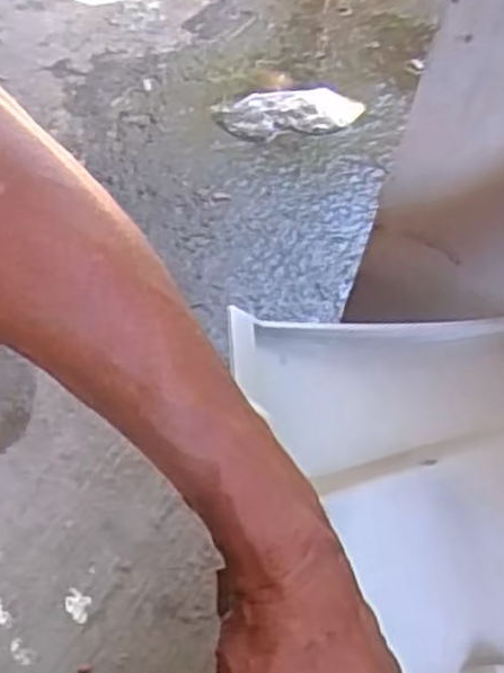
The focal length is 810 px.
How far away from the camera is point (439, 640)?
448 mm

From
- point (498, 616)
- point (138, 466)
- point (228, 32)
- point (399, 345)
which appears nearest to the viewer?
point (498, 616)

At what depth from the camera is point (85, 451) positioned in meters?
0.666

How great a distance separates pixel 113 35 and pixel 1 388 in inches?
18.29

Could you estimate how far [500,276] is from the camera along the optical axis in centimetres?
61.9

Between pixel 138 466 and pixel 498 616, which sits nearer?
pixel 498 616

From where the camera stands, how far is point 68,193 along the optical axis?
11.58 inches

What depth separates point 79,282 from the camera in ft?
0.982

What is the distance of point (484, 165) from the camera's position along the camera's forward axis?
579 mm

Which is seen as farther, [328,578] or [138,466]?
[138,466]

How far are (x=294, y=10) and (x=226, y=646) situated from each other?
0.784 meters

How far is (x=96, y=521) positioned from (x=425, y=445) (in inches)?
10.97

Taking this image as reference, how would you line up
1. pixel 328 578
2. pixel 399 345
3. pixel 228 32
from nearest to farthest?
1. pixel 328 578
2. pixel 399 345
3. pixel 228 32

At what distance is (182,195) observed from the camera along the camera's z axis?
2.637 feet

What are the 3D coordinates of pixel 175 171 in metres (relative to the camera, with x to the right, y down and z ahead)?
(-0.079, -0.170, 0.821)

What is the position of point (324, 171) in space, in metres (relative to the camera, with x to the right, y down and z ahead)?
(0.074, -0.169, 0.823)

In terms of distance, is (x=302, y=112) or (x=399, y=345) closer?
(x=399, y=345)

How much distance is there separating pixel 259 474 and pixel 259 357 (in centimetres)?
15.6

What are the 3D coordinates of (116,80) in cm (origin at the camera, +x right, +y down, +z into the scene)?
(-15.1, -28.6, 88.1)

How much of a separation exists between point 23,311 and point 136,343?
4.4 centimetres

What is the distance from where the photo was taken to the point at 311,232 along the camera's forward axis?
2.587 ft

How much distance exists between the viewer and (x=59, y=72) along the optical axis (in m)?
0.885

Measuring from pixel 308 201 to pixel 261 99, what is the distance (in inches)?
5.48
